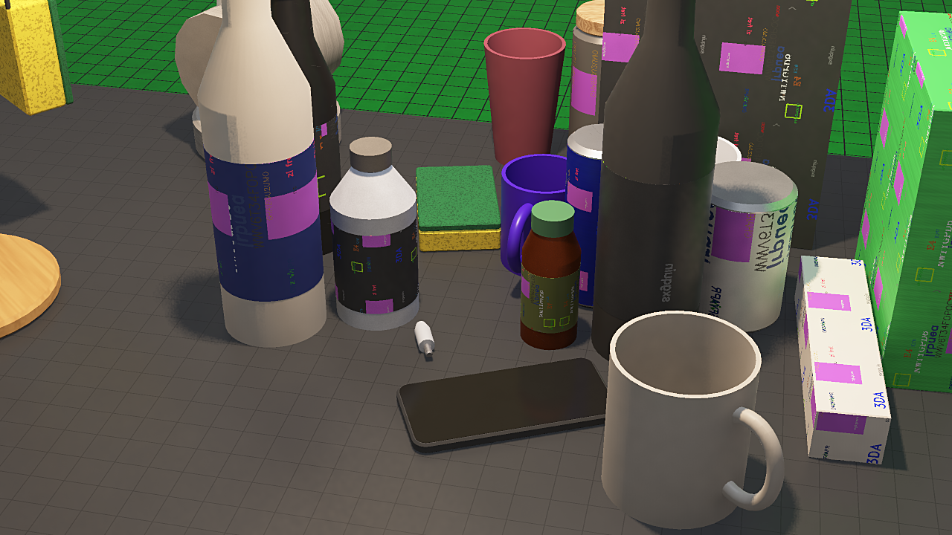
Q1. What depth would a depth sensor at the camera report for the plug located at [424, 338]?
A1. Seen from the camera, the plug located at [424, 338] lies at a depth of 0.943 m.

Q2. Please compare the mug located at [684, 435] and the box located at [840, 362] and say which is nearer to the camera.
A2. Of the two, the mug located at [684, 435] and the box located at [840, 362], the one nearest the camera is the mug.

Q3. Depth of the bottle located at [374, 241] from the viewer?
A3. The camera sees the bottle located at [374, 241] at a depth of 0.931 m.

Q4. Work out whether the surface at [370, 0] or the surface at [679, 493] is the more distant one.
A4. Looking at the surface at [370, 0] and the surface at [679, 493], the one further back is the surface at [370, 0].

Q5. How far away does the surface at [373, 247] sit from the point where this was shot?
A5. In camera coordinates, the surface at [373, 247] has a depth of 0.933 m.

Q6. What's the distance to the surface at [431, 487] from the camera position?
A6. The range from the camera to the surface at [431, 487] is 0.825 m.

Q7. Report the depth value at the surface at [624, 4].
A7. The estimated depth of the surface at [624, 4] from the camera is 0.998 m.

